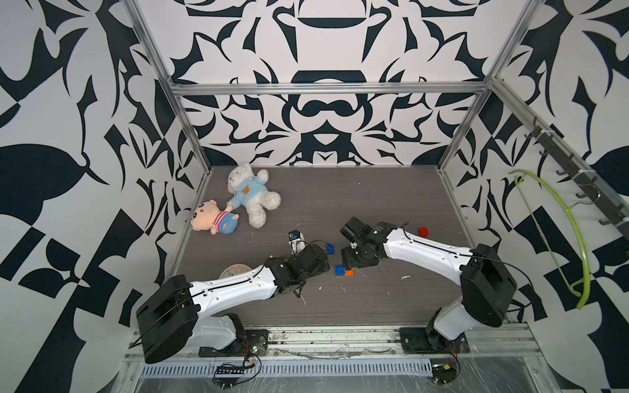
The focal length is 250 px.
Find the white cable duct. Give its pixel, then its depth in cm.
(345, 369), 71.5 cm
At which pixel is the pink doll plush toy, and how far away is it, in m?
(225, 222), 0.938 m
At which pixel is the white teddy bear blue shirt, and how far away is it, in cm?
(255, 197), 101.6 cm
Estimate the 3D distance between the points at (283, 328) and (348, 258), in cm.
30.1
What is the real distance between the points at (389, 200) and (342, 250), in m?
0.43
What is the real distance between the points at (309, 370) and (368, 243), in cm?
42.0
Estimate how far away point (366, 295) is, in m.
0.85
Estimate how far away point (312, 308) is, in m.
0.82
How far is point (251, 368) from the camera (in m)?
0.71
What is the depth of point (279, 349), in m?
0.74
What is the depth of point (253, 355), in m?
0.72
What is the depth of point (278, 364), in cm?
72.0
